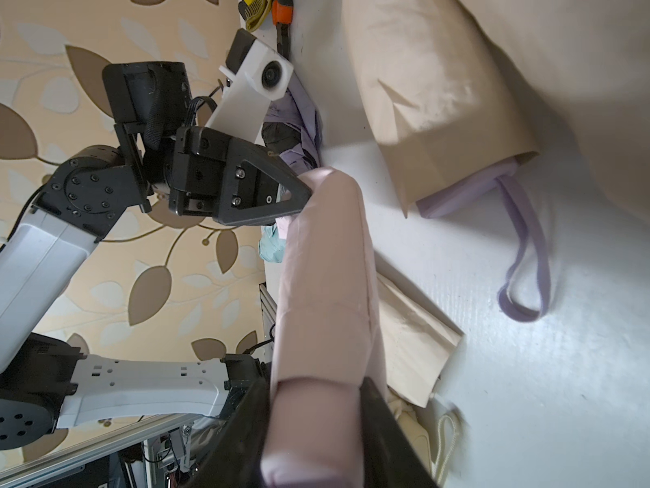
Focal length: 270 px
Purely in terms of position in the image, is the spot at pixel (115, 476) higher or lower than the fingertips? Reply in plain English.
In the image, the spot at pixel (115, 476) appears lower than the fingertips.
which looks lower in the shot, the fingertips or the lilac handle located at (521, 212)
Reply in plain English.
In the shot, the fingertips appear lower than the lilac handle located at (521, 212).
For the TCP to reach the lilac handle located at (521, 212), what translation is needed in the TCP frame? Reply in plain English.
For the jaws to reach the lilac handle, they need to travel 9.8cm right, 4.1cm up and 5.8cm forward.
